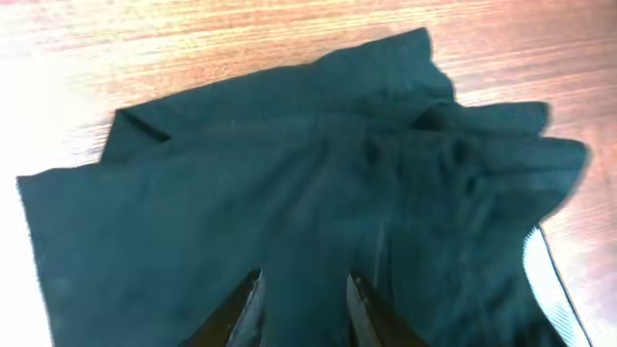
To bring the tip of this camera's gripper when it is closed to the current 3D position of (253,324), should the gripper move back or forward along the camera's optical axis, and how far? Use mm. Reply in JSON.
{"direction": "back", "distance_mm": 18}

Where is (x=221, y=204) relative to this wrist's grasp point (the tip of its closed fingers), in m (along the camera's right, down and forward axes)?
(-0.047, -0.017, 0.075)

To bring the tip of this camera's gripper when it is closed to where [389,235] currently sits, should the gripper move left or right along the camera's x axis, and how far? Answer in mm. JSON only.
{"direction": "right", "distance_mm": 53}

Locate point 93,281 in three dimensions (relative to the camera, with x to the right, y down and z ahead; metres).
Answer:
(-0.107, 0.053, 0.153)

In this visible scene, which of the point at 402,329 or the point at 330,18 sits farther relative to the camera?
the point at 330,18

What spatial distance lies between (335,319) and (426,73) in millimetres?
172

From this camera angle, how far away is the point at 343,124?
0.637ft

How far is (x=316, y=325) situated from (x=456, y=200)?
0.13 metres

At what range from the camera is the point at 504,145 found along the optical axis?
9.18 inches

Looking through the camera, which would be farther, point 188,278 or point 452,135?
point 452,135

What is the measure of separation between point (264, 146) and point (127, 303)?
0.11m

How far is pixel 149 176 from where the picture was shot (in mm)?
161

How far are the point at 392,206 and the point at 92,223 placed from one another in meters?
0.17

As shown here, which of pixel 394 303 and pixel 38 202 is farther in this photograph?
pixel 394 303

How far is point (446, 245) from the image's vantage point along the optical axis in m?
0.21

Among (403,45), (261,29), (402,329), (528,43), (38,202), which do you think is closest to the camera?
(402,329)

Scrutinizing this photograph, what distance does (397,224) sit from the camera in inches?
8.01

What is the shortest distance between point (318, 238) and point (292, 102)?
83mm

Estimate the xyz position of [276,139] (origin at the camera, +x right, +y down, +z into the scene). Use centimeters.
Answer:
(-1.9, -2.0, 18.2)

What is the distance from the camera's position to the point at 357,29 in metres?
0.21

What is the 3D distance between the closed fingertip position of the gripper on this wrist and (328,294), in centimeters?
9.9

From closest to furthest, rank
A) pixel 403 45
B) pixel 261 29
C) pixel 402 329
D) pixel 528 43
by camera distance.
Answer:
pixel 402 329 → pixel 261 29 → pixel 403 45 → pixel 528 43

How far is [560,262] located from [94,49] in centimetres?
35.4

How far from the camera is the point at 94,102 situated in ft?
0.53

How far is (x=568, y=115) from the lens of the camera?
10.32 inches

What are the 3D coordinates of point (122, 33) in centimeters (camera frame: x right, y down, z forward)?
(-10.0, -7.6, 16.7)

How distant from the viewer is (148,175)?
0.16m
